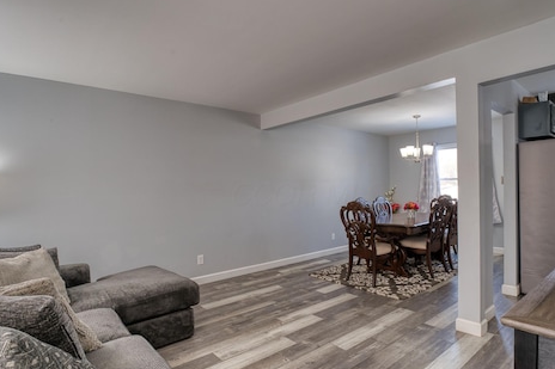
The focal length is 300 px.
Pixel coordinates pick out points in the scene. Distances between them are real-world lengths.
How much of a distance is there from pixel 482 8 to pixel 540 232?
2.48 metres

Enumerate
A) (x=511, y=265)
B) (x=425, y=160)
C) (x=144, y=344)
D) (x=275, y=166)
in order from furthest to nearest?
1. (x=425, y=160)
2. (x=275, y=166)
3. (x=511, y=265)
4. (x=144, y=344)

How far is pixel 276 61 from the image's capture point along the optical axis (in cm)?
285

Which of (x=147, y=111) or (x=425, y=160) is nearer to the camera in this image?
(x=147, y=111)

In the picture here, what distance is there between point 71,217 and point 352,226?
319 centimetres

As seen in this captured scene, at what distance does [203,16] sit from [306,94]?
190cm

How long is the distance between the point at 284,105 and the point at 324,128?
156 cm

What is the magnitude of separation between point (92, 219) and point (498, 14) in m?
4.15

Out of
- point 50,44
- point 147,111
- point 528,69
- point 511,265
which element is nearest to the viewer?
point 528,69

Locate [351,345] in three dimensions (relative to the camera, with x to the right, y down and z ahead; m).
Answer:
(0.59, 1.27, 2.31)

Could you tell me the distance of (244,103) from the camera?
4.21 metres

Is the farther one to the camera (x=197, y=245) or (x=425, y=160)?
(x=425, y=160)

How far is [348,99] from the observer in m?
3.46

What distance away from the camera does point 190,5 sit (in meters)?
2.03

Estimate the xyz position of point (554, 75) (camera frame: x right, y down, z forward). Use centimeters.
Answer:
(287, -113, 290)

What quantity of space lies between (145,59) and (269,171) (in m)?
2.49

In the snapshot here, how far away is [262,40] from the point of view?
2450mm

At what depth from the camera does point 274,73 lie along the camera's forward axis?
10.2 ft

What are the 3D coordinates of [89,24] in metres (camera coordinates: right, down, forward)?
(-1.28, -1.10, 2.30)

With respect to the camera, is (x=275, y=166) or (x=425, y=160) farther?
(x=425, y=160)

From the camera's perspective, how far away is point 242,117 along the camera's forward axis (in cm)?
467

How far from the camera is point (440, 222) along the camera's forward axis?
12.6 ft

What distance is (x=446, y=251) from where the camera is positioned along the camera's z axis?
4.14 metres
